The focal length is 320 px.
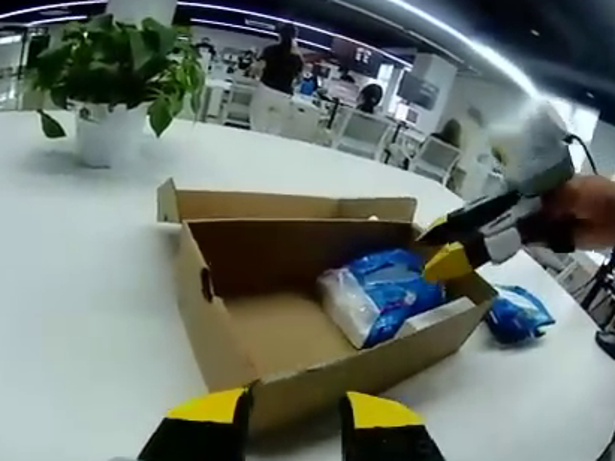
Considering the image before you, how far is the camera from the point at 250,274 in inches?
12.07

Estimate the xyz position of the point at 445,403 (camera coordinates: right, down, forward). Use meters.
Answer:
(0.137, 0.166, 0.253)

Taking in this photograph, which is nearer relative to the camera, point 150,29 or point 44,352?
point 44,352

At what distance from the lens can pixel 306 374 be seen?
15.9cm

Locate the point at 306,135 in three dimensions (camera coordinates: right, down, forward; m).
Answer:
(-0.010, -0.945, 3.038)

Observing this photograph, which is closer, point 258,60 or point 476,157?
point 258,60

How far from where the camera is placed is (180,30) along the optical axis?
1.431 feet

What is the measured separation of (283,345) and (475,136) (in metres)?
3.44

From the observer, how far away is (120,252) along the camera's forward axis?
1.034 ft

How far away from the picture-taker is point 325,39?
510.5cm

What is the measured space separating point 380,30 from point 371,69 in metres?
2.61

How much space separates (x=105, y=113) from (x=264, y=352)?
1.525 feet

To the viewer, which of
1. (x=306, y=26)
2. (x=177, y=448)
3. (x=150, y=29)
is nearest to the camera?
(x=177, y=448)

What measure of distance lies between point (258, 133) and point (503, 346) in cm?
94.4

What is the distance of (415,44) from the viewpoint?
4751mm

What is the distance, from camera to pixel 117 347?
0.687 ft

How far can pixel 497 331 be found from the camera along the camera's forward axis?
0.36 metres

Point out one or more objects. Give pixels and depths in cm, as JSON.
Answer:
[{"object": "box", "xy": [297, 307], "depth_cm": 32.3}, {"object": "pack", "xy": [382, 295], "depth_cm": 30.3}, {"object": "potted plant", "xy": [112, 86], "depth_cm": 39.2}]
